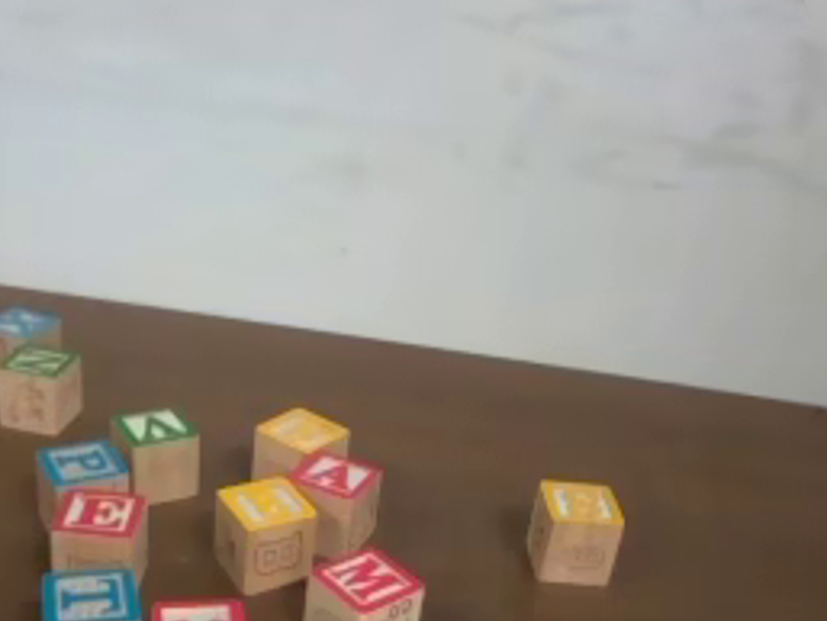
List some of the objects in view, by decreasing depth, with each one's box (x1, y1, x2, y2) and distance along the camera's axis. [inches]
- wooden alphabet block: [251, 409, 351, 479]; 17.5 in
- wooden alphabet block: [528, 479, 624, 586]; 16.5 in
- wooden alphabet block: [290, 454, 383, 560]; 16.3 in
- wooden alphabet block: [35, 441, 132, 528]; 16.2 in
- wooden alphabet block: [212, 476, 319, 595]; 15.4 in
- wooden alphabet block: [51, 489, 148, 582]; 14.8 in

